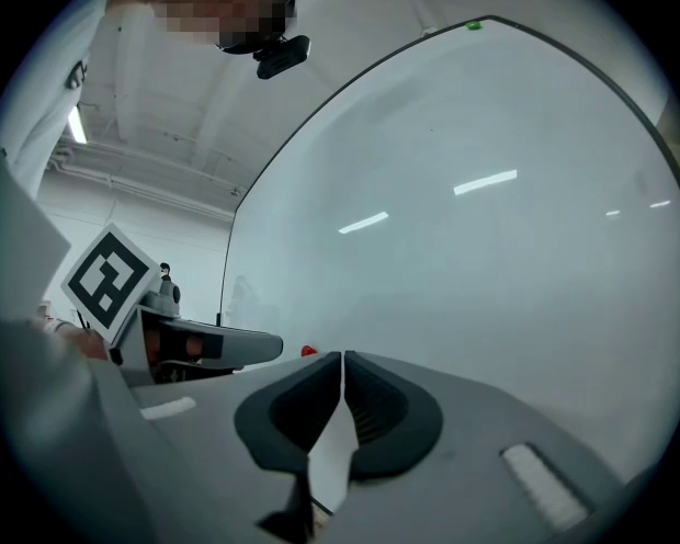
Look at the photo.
For this image, determine the depth of the spot at (361, 120). I need it in centimeters. Digits only.
Answer: 20.3
camera to the spot at (188, 296) distance pls
I need it in centimeters. Digits only.
Answer: 233.7
Please tell me the depth of the spot at (394, 176) as seen from the camera. I need it in centimeters. Digits only.
Answer: 15.8
depth of the spot at (224, 188) relative to the spot at (290, 131), how much more
I need it in centimeters. Digits only.
Answer: 52.7
Checking: how far is the spot at (353, 192) from my camera right now, in centimeters? Digits only.
Answer: 19.7
